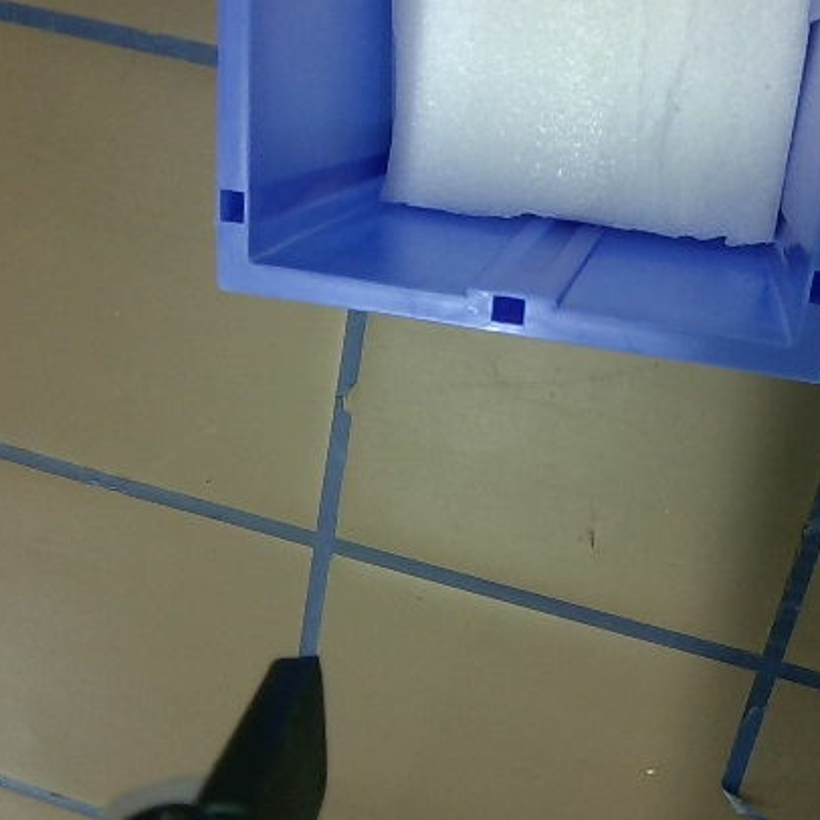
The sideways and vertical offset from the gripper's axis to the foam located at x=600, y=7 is 0.016 m to the right and 0.166 m up.
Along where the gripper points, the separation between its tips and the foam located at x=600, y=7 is 0.227 m.
